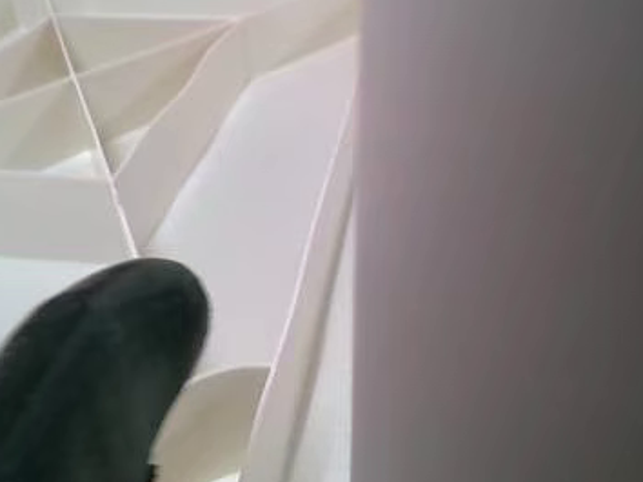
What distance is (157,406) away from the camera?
3.18 inches

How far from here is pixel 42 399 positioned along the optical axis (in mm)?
64

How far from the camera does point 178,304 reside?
0.09 meters

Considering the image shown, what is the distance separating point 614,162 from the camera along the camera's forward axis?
44mm

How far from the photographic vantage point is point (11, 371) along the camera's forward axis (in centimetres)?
6.6

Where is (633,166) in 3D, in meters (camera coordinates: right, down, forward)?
(0.019, -0.005, 0.044)

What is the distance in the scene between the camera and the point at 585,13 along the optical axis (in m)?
0.04

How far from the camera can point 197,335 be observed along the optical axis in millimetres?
89

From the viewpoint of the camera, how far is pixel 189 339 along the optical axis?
0.287 ft

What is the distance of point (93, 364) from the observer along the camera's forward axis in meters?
0.07
